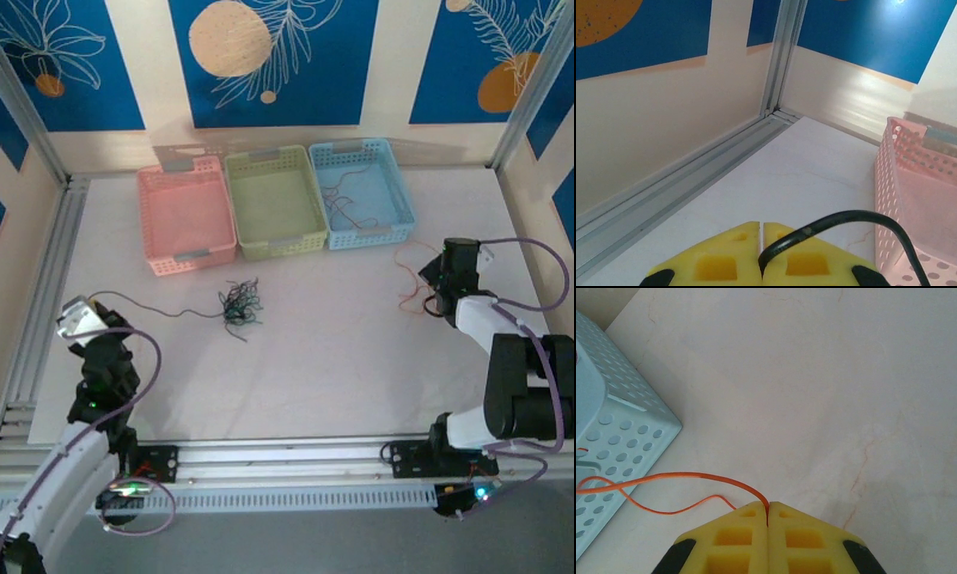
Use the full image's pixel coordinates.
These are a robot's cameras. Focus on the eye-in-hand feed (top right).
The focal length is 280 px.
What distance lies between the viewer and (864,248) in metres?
0.330

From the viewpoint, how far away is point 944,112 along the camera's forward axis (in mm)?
513

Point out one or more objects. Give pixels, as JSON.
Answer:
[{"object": "black cable", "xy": [845, 217]}]

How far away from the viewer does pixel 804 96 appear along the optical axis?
63.7 centimetres

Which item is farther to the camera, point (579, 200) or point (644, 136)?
point (644, 136)

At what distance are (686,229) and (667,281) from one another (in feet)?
0.844

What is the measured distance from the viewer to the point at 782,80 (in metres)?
0.633

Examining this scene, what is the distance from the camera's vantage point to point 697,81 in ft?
1.390

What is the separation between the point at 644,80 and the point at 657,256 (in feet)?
0.655

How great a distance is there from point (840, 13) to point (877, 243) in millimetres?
418

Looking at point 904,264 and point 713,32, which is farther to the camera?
point 713,32

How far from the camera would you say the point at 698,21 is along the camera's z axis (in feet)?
1.213

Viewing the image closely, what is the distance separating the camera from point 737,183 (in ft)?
1.254

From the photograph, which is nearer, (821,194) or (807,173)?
(821,194)

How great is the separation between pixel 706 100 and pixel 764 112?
210 mm

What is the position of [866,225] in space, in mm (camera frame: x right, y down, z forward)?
(125, 103, 362)

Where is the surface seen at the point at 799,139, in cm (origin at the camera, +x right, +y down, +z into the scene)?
(6.0, -0.6, 51.7)

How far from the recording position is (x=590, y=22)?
251 mm
